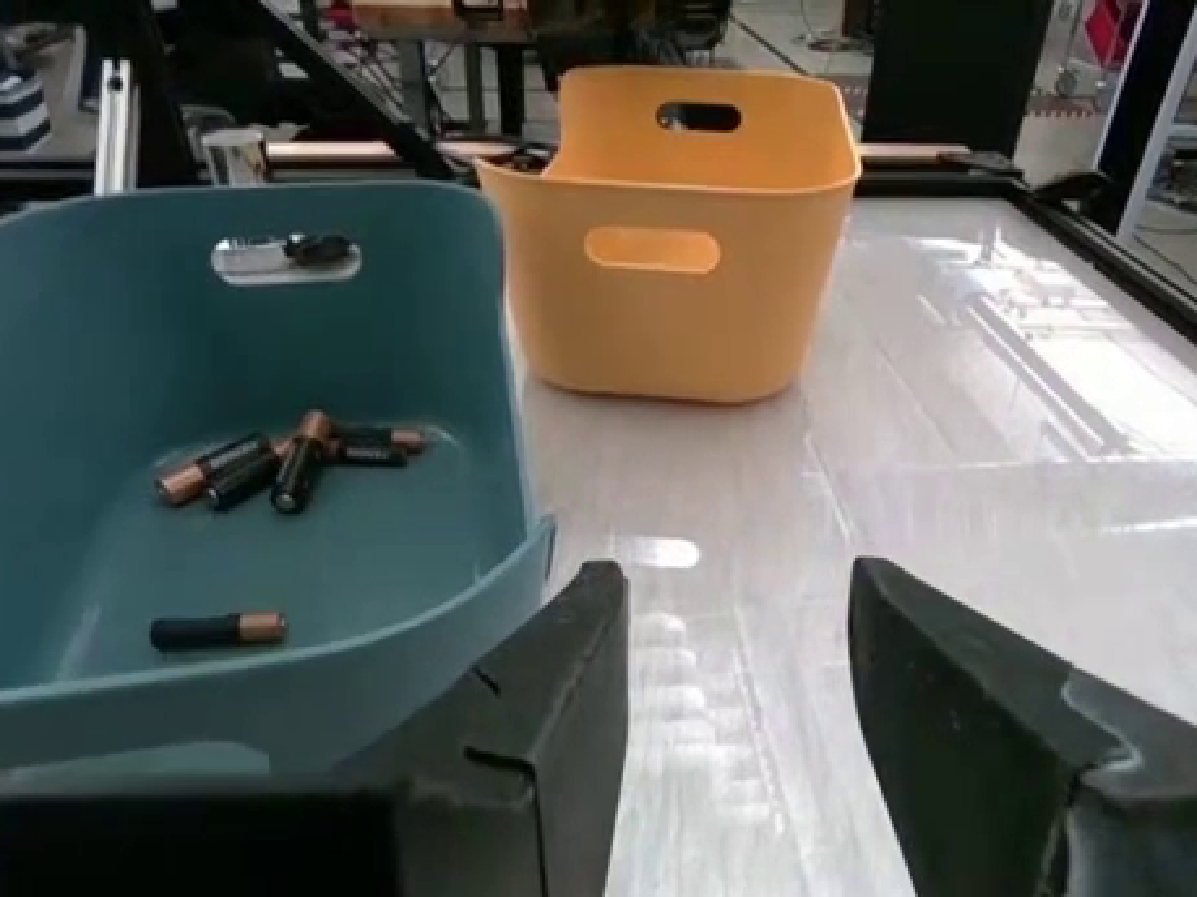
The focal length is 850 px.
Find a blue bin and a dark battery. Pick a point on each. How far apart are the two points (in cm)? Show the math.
Blue bin: at (71, 361), depth ≈ 33.7 cm
Dark battery: at (228, 629), depth ≈ 30.0 cm
Gap in the image plane ≈ 13.0 cm
Depth gap = 33.7 − 30.0 = 3.7 cm
Straight-line distance = √(gap in the image plane² + depth gap²) = √(13.0² + 3.7²) = 13.5 cm
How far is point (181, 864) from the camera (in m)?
0.04
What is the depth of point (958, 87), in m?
2.43
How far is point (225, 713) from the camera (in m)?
0.14
